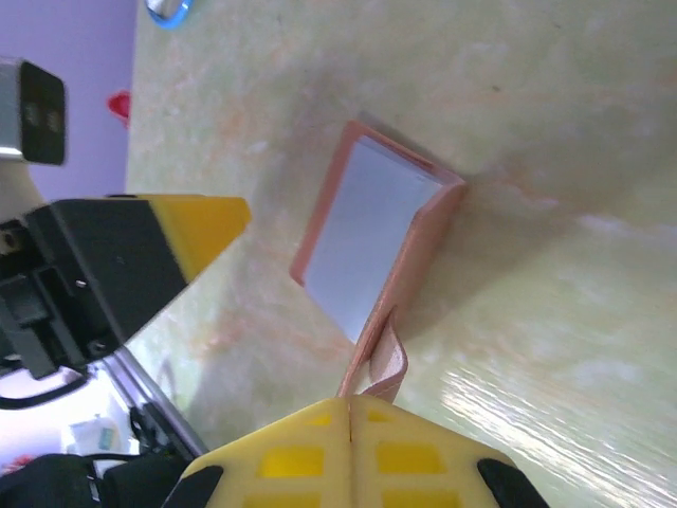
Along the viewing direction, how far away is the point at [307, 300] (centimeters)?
Close to 26.9 cm.
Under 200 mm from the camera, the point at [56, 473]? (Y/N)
N
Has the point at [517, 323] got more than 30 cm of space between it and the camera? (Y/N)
N
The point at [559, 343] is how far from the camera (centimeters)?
Close to 16.1 cm.
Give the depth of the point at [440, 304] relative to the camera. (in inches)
It's roughly 7.8 in from the lens.
